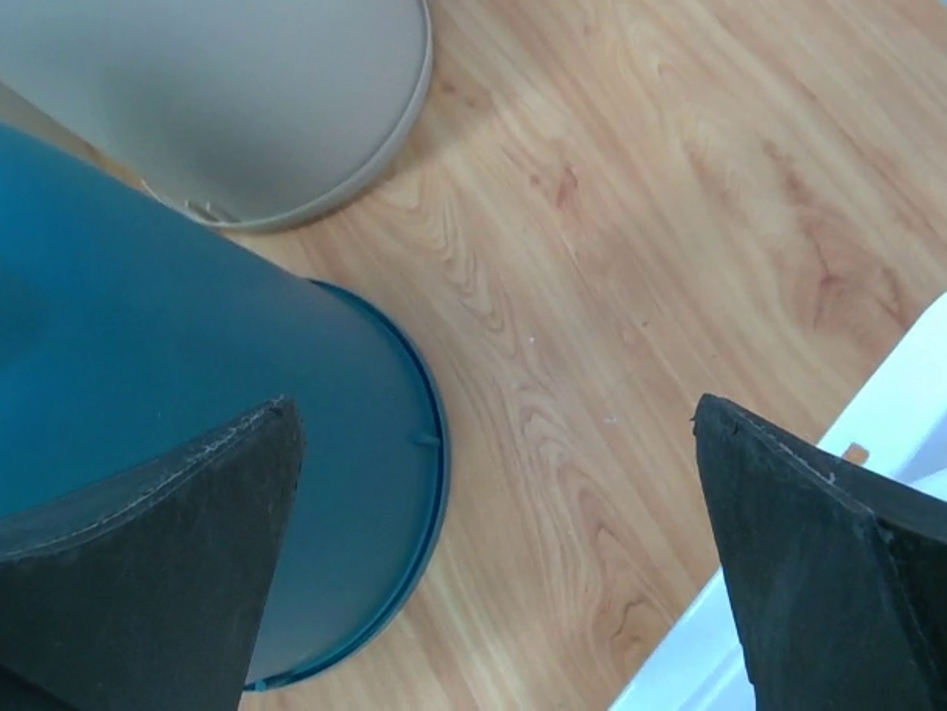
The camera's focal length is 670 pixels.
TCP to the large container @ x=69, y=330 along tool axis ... 0.032 meters
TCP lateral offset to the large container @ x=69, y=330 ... 0.110 meters to the left
